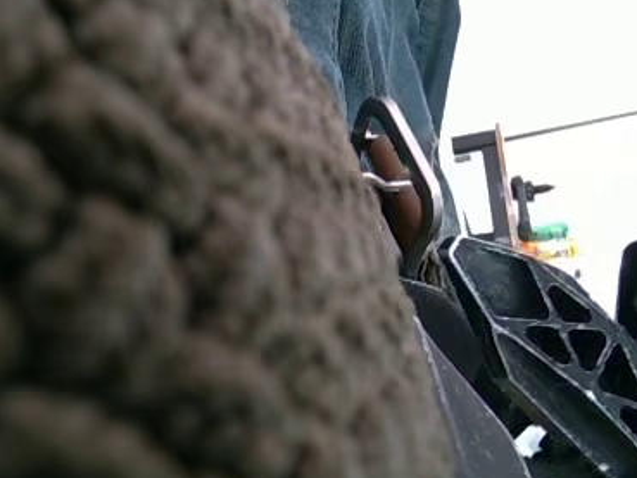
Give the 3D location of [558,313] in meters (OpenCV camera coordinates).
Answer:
(0.045, 0.014, 0.131)

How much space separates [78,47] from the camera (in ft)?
0.180

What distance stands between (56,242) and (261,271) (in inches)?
0.73

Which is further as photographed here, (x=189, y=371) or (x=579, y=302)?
(x=579, y=302)

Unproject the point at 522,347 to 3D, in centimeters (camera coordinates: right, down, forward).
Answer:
(3.4, 1.9, 11.9)

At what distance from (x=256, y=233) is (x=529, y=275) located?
0.082m

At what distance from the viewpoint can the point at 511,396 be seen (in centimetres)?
11.7

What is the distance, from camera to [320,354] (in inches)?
2.56

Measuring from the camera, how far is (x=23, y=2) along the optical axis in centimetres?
5.2

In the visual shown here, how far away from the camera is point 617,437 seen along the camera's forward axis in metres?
0.124

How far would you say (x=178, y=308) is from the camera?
5.6 centimetres

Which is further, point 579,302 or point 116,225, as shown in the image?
point 579,302

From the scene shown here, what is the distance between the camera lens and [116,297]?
5.3 centimetres

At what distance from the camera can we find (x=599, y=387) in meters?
0.126

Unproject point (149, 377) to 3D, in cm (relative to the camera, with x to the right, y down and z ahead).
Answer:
(-1.4, 1.1, 5.3)

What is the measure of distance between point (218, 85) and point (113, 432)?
1.31 inches

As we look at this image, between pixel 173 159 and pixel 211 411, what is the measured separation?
0.022 metres

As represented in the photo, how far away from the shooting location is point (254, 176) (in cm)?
6.5

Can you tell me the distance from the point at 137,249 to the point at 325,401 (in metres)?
0.023
